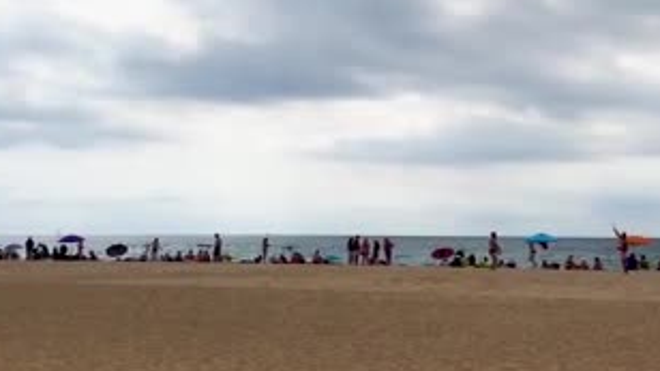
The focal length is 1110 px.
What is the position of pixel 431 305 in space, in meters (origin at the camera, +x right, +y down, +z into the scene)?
(2.91, 3.46, 32.64)

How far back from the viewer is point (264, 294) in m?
36.7

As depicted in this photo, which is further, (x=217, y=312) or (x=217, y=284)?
(x=217, y=284)

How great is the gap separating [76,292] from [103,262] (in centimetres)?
3208

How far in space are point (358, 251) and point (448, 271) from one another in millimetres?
16682

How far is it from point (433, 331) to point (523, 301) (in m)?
10.2

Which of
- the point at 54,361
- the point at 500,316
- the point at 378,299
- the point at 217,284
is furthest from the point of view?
the point at 217,284

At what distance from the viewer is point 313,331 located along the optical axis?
2500 cm

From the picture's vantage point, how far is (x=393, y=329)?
83.8 feet

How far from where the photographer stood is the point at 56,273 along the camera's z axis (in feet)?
176

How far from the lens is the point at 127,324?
2584 cm

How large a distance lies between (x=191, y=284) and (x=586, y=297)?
48.7ft

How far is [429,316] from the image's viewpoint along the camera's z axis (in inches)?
1142

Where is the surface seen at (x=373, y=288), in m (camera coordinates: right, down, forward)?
(1.56, 3.73, 40.72)

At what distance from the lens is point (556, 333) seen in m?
25.0

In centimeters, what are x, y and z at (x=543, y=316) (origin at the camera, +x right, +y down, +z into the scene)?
(544, 335, 2937)

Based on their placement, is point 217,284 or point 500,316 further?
point 217,284

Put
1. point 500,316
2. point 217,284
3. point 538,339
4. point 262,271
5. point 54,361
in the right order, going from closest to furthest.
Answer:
point 54,361 → point 538,339 → point 500,316 → point 217,284 → point 262,271

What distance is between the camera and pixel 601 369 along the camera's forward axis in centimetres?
1897

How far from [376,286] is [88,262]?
3243 cm

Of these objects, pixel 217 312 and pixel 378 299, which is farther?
pixel 378 299

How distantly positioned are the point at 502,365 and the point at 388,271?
115 ft

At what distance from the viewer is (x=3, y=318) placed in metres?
27.4
